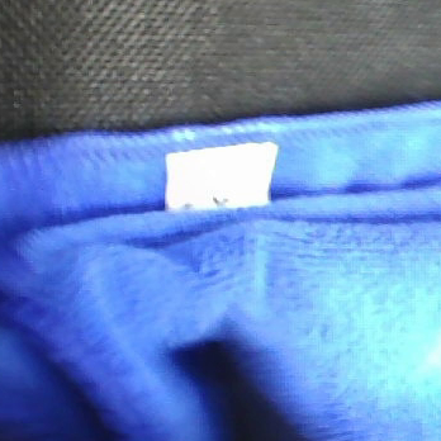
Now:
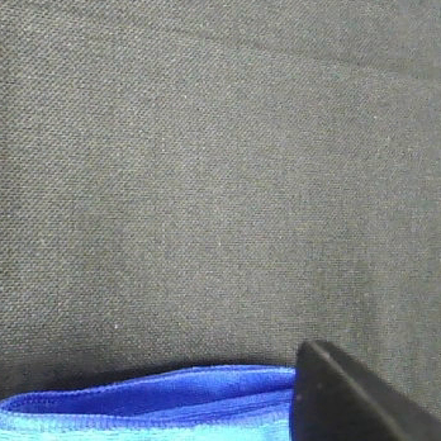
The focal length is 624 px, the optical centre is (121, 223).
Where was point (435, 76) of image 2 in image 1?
out of view
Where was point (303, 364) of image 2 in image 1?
on the gripper
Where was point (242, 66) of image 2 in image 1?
out of view
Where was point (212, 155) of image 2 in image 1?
out of view
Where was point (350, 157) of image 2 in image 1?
out of view
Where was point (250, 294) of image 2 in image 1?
out of view
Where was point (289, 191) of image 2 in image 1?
out of view
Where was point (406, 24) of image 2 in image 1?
out of view
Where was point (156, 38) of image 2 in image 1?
out of view
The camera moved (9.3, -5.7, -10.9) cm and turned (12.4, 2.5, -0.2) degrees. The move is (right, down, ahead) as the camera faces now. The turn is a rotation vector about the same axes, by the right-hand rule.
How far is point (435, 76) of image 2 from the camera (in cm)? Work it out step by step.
In image 1: out of view, so can't triangulate
Depth by eye ≈ 37.8 cm
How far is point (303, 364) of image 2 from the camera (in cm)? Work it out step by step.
In image 1: it moves with the camera, so can't triangulate
Depth by eye ≈ 11.5 cm
